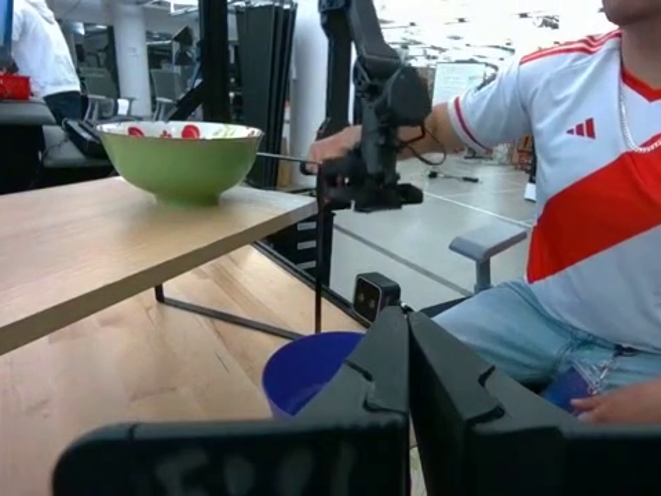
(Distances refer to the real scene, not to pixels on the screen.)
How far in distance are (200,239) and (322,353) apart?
0.129 m

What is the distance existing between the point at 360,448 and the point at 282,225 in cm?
33.0

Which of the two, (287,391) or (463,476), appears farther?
(287,391)

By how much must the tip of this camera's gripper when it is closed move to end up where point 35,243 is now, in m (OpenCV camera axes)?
(-0.197, -0.023, 0.176)

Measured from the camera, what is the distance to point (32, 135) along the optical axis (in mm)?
1029

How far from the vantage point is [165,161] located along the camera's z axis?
0.341m

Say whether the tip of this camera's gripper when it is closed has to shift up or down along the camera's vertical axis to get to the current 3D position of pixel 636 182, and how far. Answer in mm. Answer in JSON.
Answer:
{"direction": "up", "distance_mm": 89}

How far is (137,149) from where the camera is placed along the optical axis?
337mm

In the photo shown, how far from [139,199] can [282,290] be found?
242mm

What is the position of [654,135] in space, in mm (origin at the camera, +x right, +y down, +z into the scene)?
(329, -114, 423)

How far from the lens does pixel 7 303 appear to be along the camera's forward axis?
0.216 m

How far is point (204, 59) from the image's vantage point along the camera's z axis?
28.27 inches

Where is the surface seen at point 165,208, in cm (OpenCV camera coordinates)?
(-12.9, -3.1, 36.6)

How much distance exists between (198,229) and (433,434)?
0.883 feet

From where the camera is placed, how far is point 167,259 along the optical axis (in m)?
0.263

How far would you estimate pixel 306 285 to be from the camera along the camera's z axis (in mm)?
601

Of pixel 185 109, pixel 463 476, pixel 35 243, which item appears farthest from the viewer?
pixel 185 109

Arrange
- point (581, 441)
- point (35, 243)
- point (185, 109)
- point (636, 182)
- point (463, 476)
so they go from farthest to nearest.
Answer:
point (185, 109), point (636, 182), point (35, 243), point (463, 476), point (581, 441)

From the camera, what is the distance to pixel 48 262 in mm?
258

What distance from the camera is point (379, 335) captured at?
0.087m

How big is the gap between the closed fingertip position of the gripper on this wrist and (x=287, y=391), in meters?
0.241

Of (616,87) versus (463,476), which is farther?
(616,87)

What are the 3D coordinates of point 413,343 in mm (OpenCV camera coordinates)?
(16, 18, 85)

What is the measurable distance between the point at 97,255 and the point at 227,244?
7.6cm

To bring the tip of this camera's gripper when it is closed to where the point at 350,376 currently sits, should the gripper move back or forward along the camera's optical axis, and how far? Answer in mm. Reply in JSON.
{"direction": "back", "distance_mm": 38}

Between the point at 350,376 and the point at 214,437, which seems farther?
the point at 350,376

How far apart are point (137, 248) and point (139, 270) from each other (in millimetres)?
37
